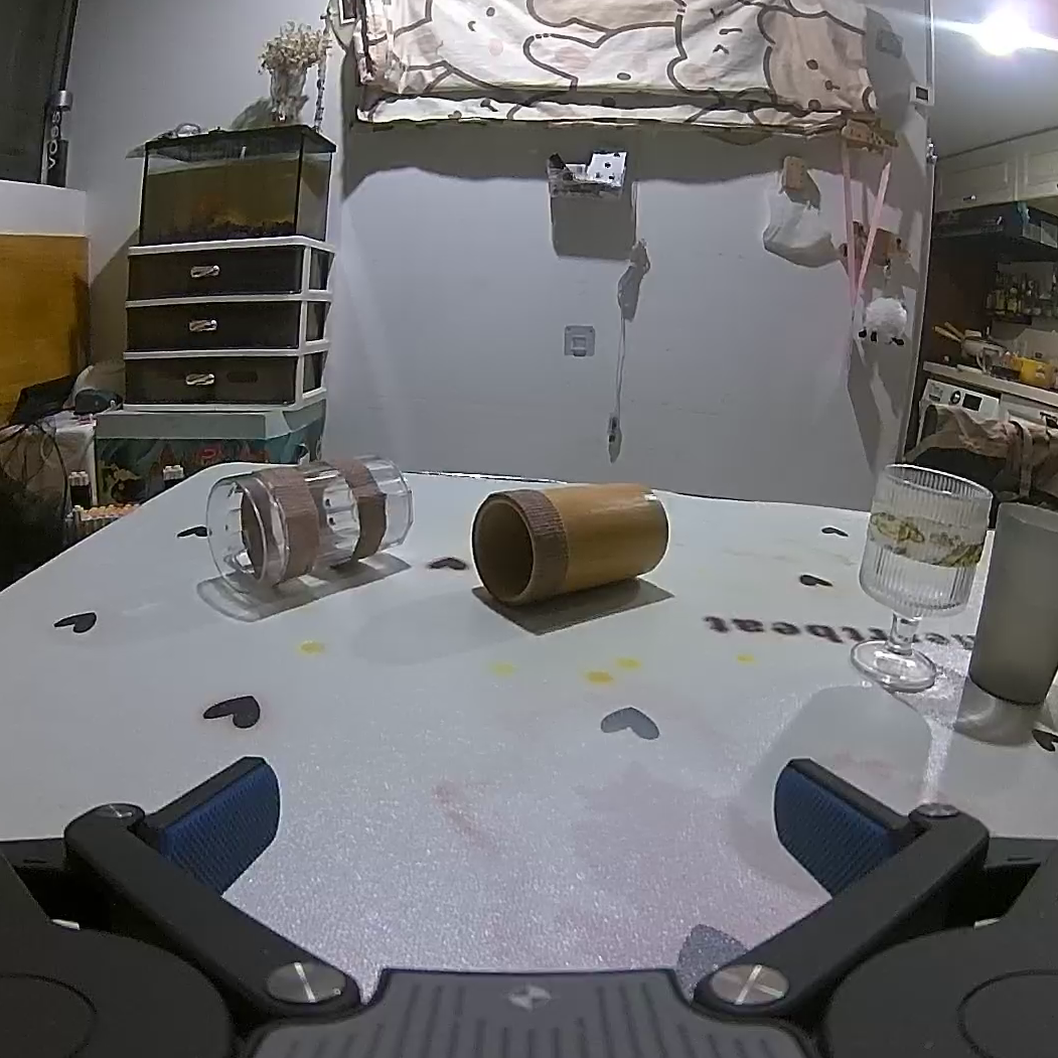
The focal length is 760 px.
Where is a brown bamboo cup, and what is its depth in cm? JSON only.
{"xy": [548, 543], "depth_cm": 45.5}
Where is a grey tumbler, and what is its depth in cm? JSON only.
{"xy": [1045, 557], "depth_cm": 36.2}
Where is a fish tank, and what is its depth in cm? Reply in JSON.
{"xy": [263, 179], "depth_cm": 105.8}
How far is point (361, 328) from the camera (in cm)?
131.8
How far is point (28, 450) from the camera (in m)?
1.017
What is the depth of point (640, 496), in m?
0.513
